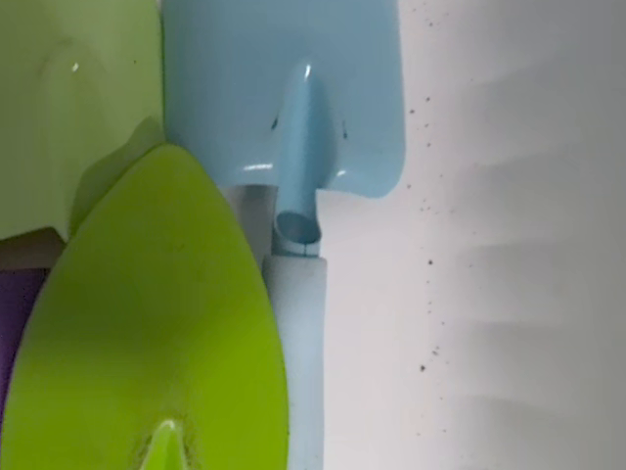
The point at (x=244, y=370) — depth?
A) 0.241 m
B) 0.092 m
C) 0.149 m

C) 0.149 m

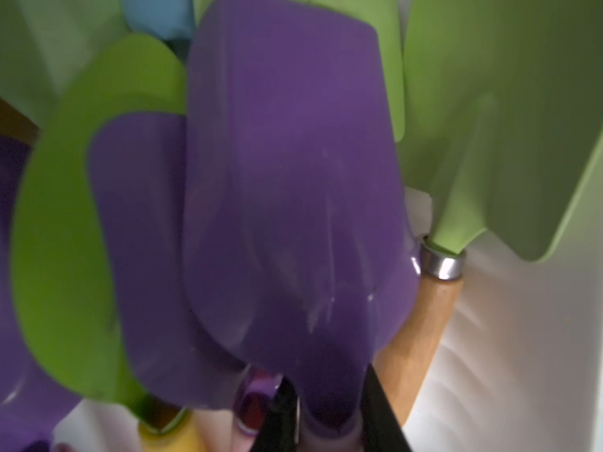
The point at (x=28, y=112) — depth?
A) 0.054 m
B) 0.023 m
C) 0.083 m
D) 0.035 m

C) 0.083 m

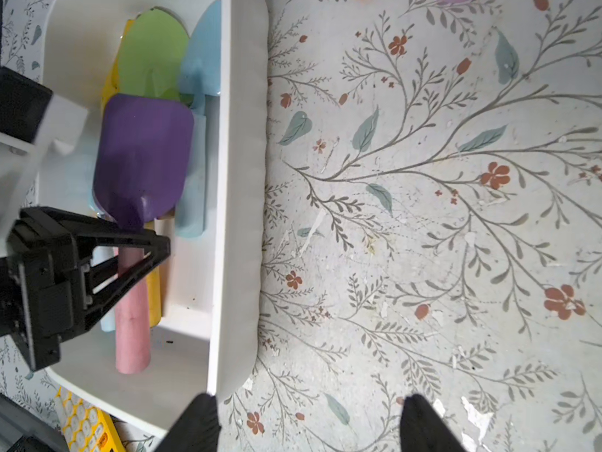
The point at (x=308, y=309) — depth?
A) 0.162 m
B) 0.295 m

B) 0.295 m

